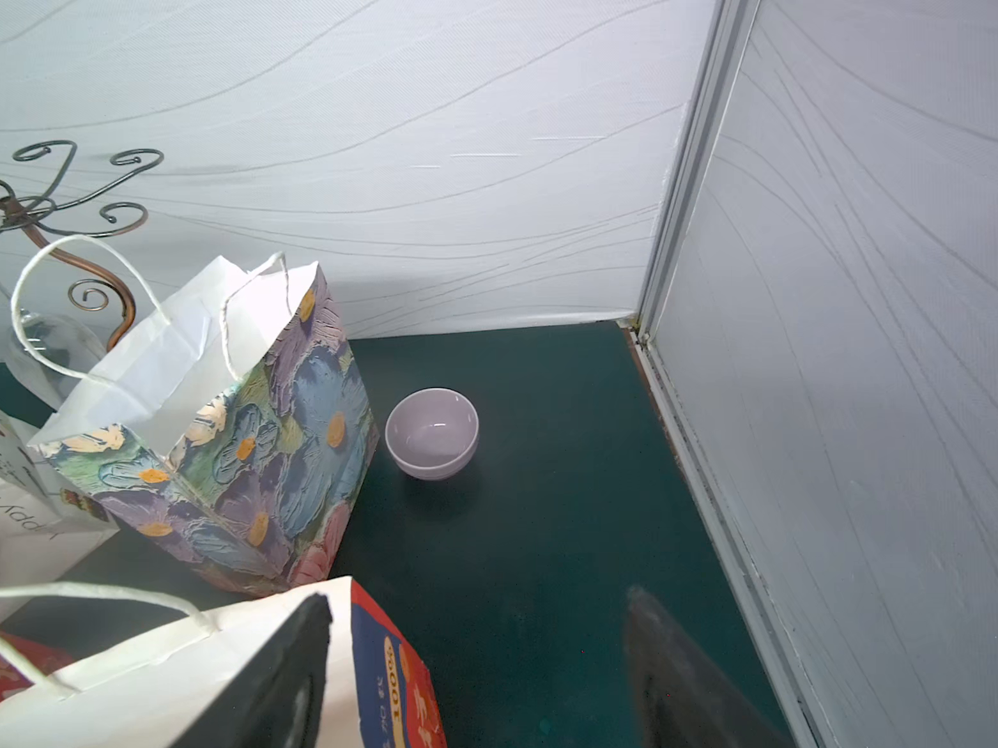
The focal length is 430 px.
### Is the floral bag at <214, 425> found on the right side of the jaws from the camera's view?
no

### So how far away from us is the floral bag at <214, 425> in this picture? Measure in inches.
12.0

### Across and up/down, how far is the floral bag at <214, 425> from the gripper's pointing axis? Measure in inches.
left by 7.2 / down by 3.1

